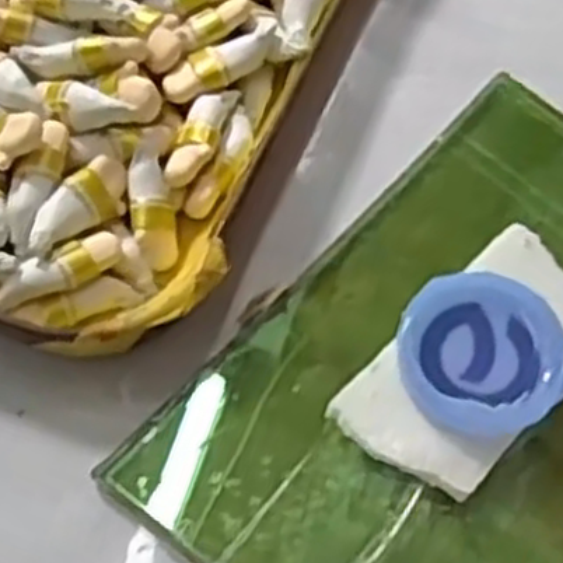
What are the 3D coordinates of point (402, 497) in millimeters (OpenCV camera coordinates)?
(18, 33, 157)

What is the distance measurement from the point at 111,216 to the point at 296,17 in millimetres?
51

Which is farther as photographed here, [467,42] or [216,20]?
[467,42]

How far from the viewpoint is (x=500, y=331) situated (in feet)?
0.550

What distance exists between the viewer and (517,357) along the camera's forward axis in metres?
0.166

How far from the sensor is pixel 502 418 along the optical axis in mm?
157

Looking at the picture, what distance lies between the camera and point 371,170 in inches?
7.42

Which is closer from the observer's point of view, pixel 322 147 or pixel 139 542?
pixel 139 542

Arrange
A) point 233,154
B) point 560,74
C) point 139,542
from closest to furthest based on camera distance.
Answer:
point 139,542
point 233,154
point 560,74

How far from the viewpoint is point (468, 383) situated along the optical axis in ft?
0.536

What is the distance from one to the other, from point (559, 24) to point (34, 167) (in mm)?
111

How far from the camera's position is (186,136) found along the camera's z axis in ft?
0.575

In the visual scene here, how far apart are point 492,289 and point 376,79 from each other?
0.175 feet

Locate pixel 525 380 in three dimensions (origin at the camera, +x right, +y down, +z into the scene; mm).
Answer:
(39, 16, 164)

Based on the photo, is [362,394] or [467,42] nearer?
[362,394]

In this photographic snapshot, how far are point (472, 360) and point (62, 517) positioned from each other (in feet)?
0.225

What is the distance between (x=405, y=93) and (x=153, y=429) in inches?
3.23

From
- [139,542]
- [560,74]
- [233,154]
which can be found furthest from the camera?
[560,74]

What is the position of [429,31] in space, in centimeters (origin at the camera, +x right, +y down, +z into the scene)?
(3.0, -5.0, 20.8)

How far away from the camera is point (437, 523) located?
156mm

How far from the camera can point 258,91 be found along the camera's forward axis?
189mm

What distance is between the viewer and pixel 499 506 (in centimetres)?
15.7

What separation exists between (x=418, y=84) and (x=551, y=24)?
3.3 centimetres
